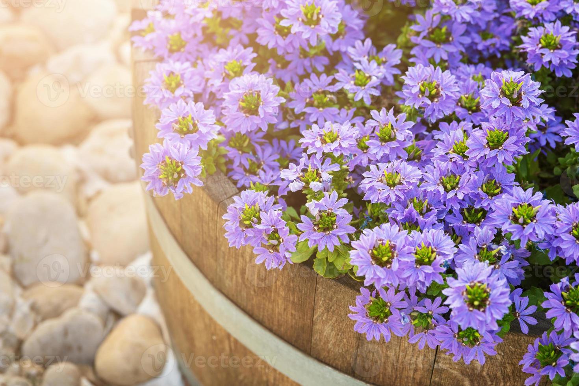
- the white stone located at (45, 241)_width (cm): 10.1
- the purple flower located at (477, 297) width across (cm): 4.0
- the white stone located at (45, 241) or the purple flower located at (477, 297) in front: purple flower
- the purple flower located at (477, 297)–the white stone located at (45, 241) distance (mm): 501
